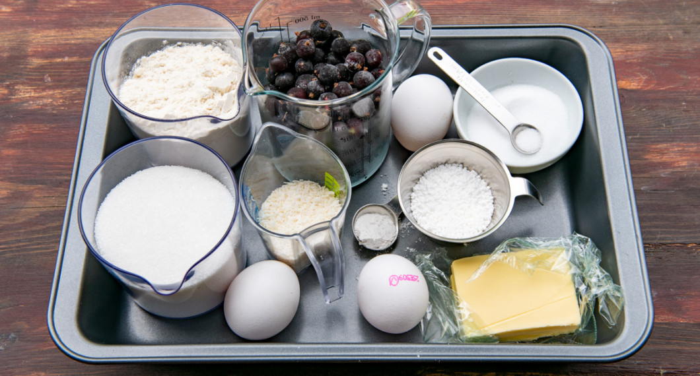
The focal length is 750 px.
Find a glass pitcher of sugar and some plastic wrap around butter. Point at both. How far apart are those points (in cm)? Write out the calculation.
Glass pitcher of sugar: pixel (166, 224), depth: about 44.1 cm
Plastic wrap around butter: pixel (520, 293), depth: about 46.6 cm
Gap in the image plane: about 21.7 cm
Depth gap = 46.6 - 44.1 = 2.5 cm
Straight-line distance = sqrt(gap in the image plane^2 + depth gap^2) = sqrt(21.7^2 + 2.5^2) = 21.8 cm
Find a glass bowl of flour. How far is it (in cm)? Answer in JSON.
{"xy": [181, 77], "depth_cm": 48.3}
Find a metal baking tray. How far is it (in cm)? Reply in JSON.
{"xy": [341, 323], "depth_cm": 47.4}
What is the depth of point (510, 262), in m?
0.475
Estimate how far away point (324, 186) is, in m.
0.495
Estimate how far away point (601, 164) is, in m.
0.487
